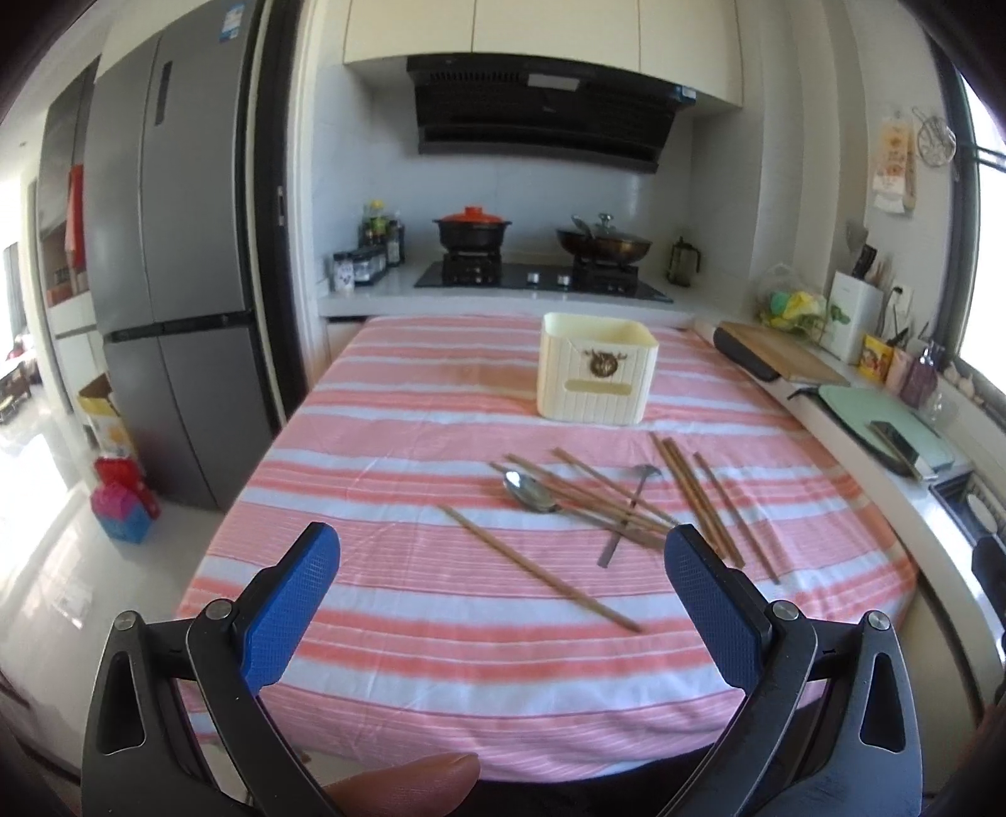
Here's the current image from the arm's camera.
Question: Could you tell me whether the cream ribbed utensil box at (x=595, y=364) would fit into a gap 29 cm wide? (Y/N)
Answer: Y

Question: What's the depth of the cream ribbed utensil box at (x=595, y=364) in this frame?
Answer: 50.8 cm

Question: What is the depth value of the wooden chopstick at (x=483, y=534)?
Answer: 36.9 cm

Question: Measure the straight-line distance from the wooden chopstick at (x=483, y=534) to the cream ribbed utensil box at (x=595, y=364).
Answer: 27.2 cm

